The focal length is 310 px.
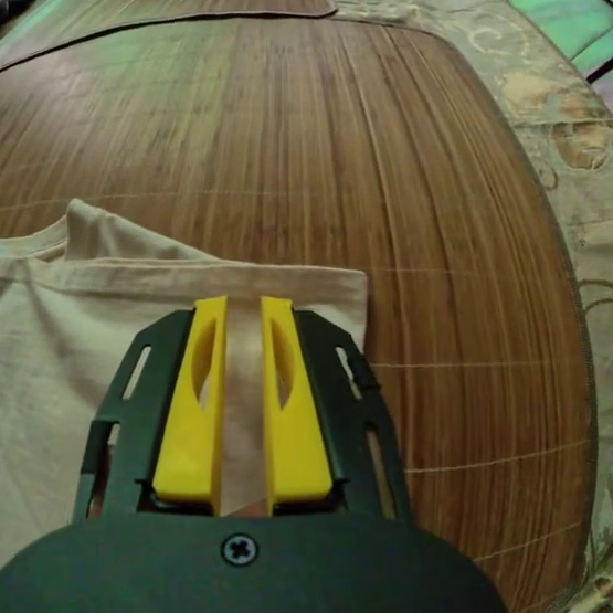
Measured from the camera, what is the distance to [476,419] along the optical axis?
169mm

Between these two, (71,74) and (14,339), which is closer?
(14,339)

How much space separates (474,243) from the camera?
0.693 ft

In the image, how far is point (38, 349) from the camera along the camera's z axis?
14.8 centimetres

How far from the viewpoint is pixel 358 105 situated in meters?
0.252

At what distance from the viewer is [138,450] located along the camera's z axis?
0.059 meters

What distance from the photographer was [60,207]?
7.25 inches

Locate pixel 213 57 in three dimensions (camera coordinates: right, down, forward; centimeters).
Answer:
(-8.9, -27.6, 26.6)

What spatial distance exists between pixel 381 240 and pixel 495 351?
0.345ft

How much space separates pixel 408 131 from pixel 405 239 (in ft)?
0.388

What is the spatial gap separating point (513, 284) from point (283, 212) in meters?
0.175

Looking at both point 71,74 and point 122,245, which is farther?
point 71,74

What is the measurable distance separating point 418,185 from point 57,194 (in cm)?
28.9

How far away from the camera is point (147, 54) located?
0.267 metres

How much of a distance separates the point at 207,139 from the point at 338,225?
0.426 feet

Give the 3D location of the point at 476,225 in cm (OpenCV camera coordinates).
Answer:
(13.3, -6.1, 21.8)

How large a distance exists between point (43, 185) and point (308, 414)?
0.937 feet

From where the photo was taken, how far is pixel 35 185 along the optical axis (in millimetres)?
190

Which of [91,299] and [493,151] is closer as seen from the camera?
[91,299]

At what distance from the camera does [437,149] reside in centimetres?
24.3

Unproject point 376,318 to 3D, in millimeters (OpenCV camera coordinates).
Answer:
(41, 7, 182)
